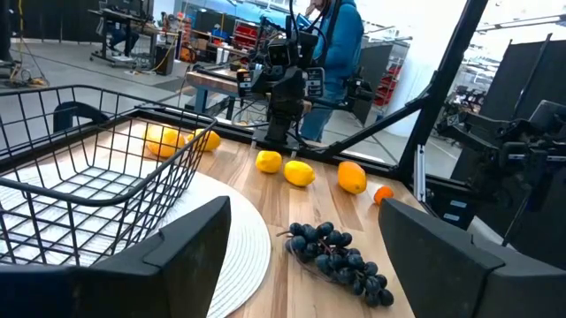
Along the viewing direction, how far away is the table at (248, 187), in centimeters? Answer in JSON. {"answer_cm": 53.1}
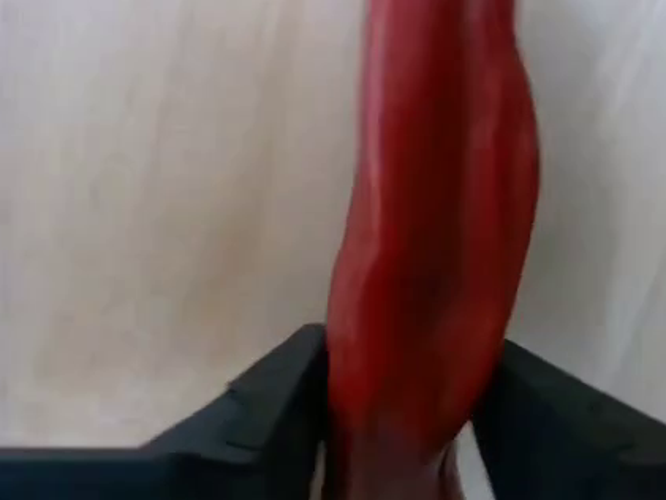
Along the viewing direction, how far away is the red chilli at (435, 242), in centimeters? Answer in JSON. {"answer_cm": 7.6}
